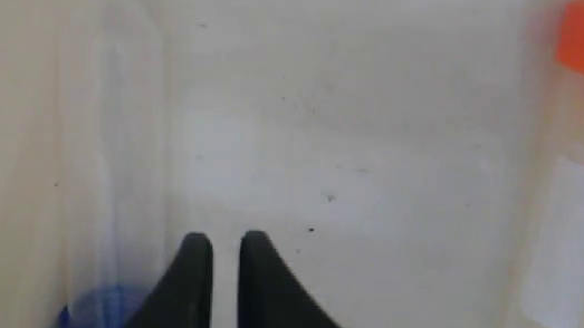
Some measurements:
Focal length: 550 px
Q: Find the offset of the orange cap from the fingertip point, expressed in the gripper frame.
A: 7.7 centimeters to the right; 4.5 centimeters up; 1.9 centimeters forward
